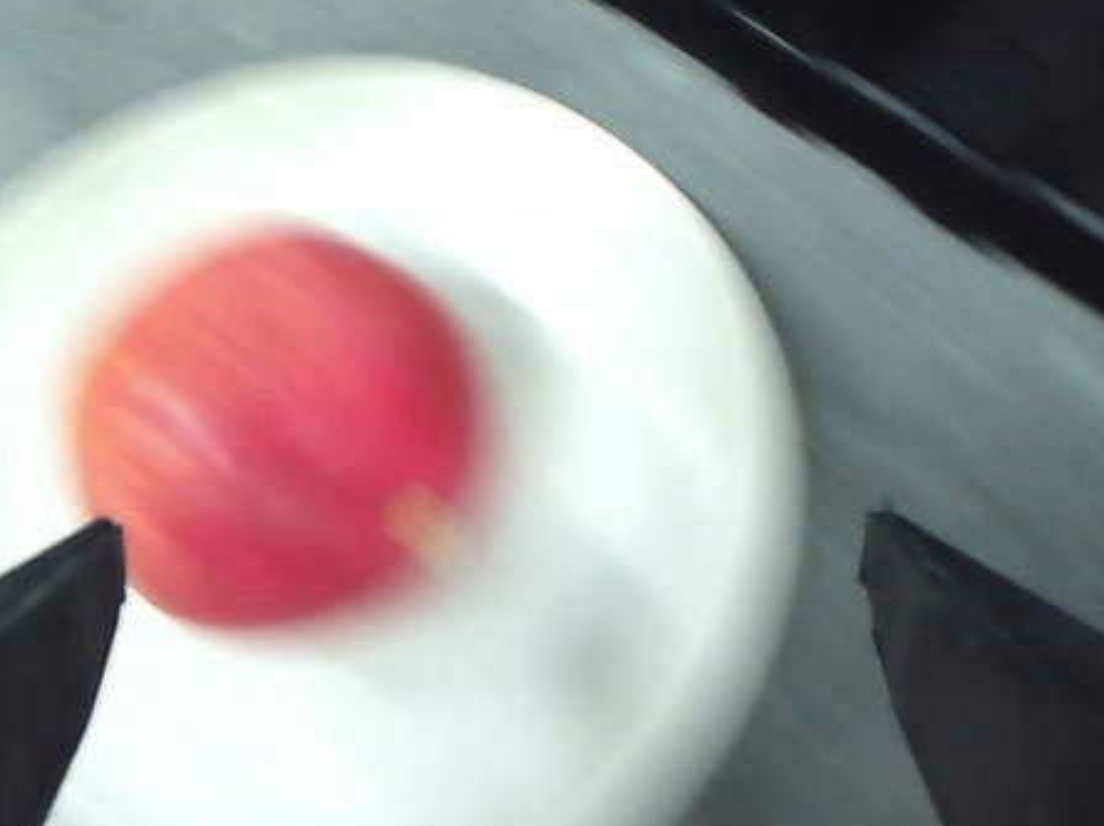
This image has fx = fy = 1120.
To fit around the fruit, the fingers should spread 2.9 inches.
The estimated depth of the fruit from the camera is 7.8 inches.
